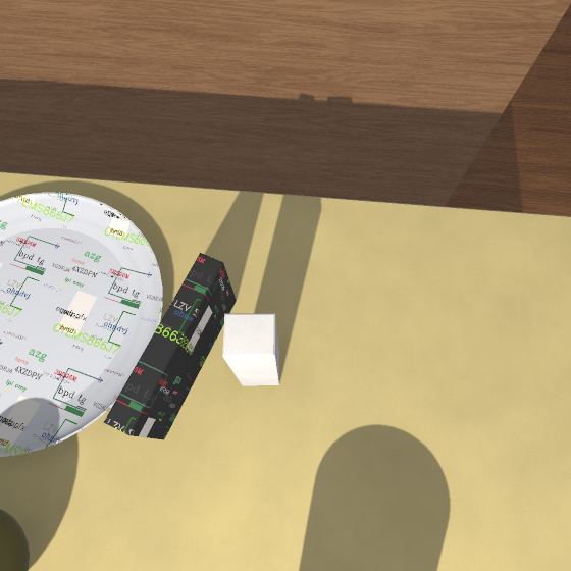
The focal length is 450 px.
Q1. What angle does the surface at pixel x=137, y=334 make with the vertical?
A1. Roughly 71°.

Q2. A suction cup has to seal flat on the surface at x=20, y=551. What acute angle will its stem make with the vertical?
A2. Roughly 86°.

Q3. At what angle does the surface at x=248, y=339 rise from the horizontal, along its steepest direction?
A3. Roughly 0°.

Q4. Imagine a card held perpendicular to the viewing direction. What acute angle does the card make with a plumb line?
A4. Roughly 69°.

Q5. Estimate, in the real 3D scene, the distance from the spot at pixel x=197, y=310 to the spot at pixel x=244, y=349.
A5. Roughly 4.8 centimeters.

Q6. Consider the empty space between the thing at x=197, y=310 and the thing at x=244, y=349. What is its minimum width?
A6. Roughly 2.1 centimeters.

